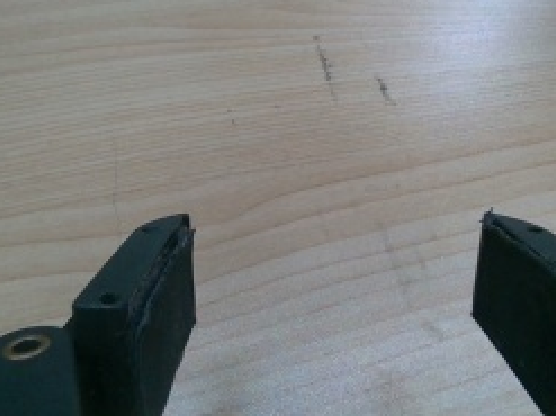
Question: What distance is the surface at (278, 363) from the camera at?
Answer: Somewhere near 147 mm.

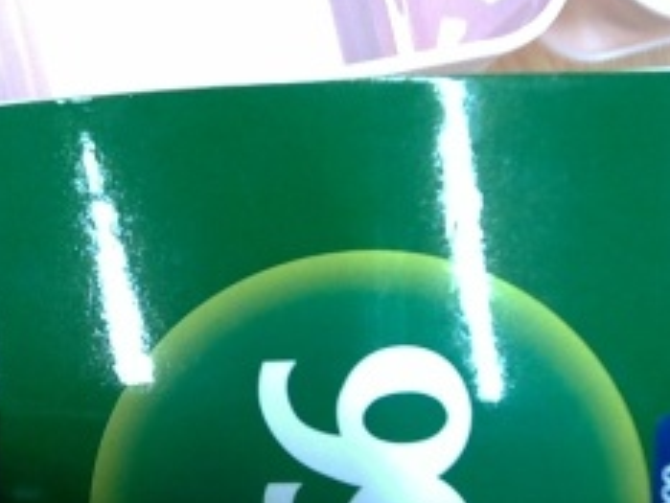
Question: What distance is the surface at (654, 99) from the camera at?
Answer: Somewhere near 68 mm.

